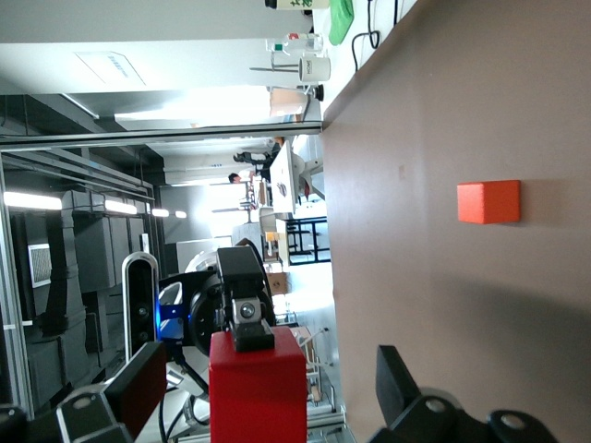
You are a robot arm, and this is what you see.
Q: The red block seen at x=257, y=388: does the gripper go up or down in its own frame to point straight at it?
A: down
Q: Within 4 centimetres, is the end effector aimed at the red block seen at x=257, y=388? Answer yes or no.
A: yes
